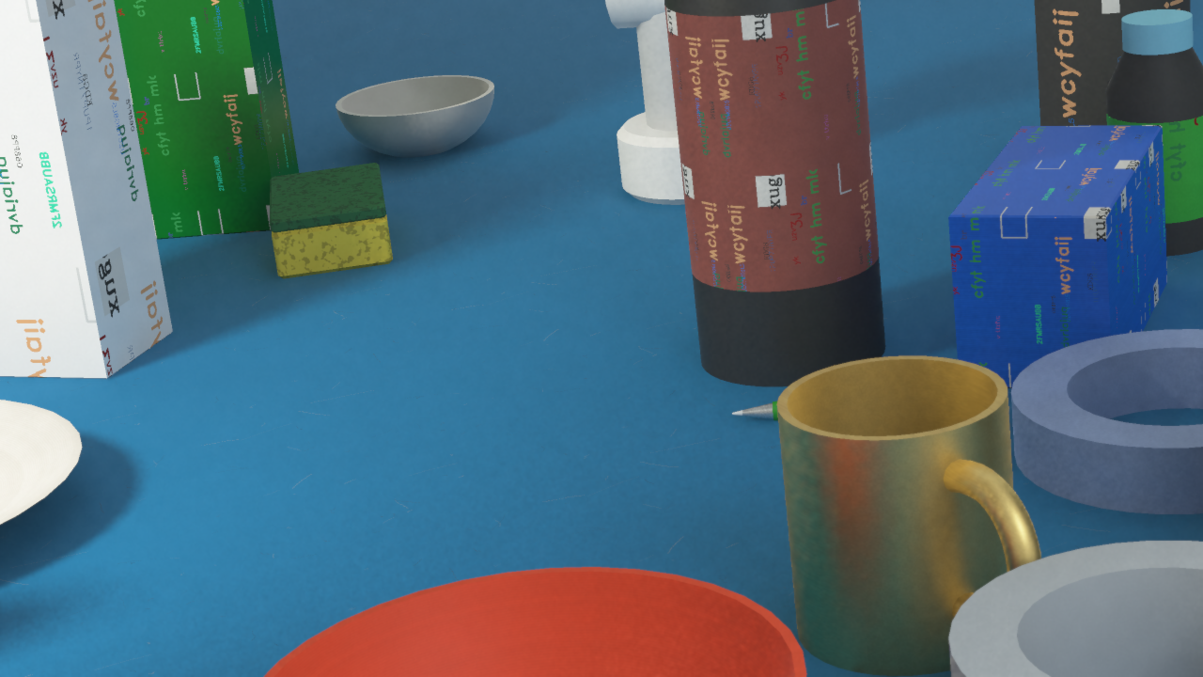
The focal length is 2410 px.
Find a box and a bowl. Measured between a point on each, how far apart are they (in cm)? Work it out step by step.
Box: at (1058, 244), depth: about 90.1 cm
Bowl: at (419, 126), depth: about 133.3 cm
Gap across the image: about 28.3 cm
Depth gap = 133.3 - 90.1 = 43.2 cm
Total distance = sqrt(gap across the image^2 + depth gap^2) = sqrt(28.3^2 + 43.2^2) = 51.6 cm
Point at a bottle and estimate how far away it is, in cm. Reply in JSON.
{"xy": [1168, 102], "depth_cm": 103.4}
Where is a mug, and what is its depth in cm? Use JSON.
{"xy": [897, 506], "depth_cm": 70.1}
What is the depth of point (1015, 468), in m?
0.856
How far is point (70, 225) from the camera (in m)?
1.034
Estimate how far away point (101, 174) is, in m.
1.049
